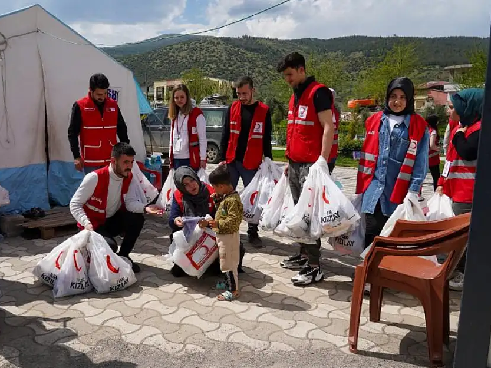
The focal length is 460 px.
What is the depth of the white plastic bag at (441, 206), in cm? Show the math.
Edge pixels: (425, 214), (454, 214)
True size ≈ 22.9 cm
Apparent size = 454 − 425 = 29 px
Distance from the camera = focal length × true size / apparent size = 460 × 22.9 / 29 = 363.2 cm
